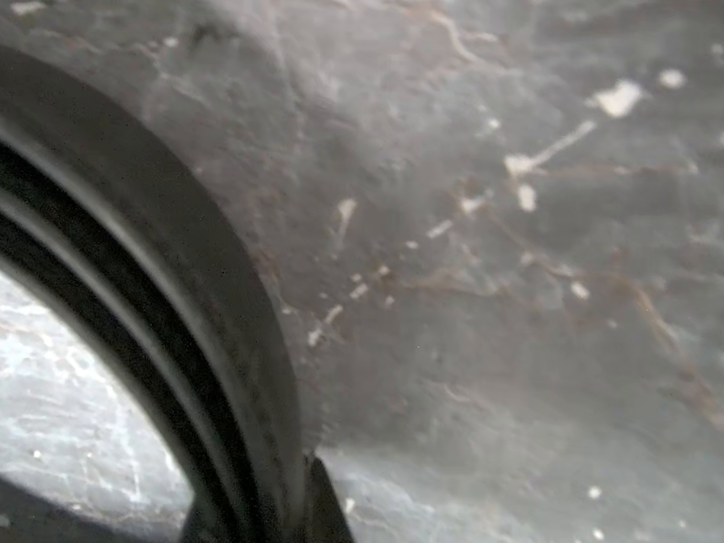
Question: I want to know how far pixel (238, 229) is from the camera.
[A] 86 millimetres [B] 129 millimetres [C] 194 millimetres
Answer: A

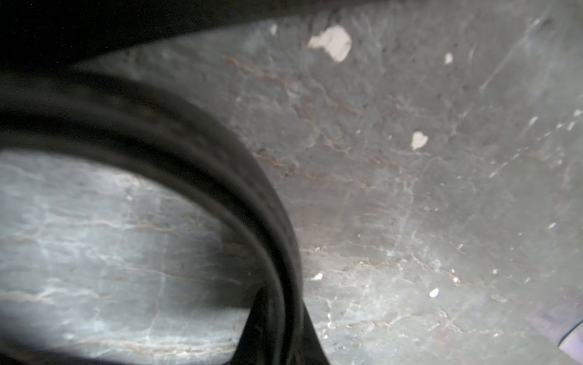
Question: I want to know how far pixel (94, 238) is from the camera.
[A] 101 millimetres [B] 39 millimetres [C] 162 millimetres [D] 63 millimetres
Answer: D

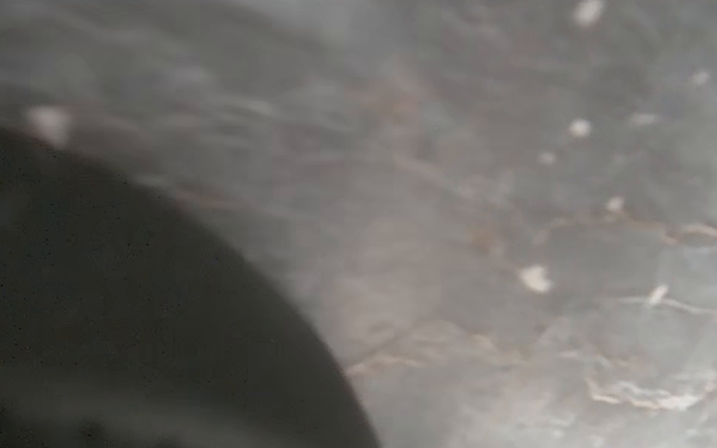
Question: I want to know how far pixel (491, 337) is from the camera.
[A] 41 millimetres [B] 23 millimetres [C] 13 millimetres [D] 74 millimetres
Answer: D

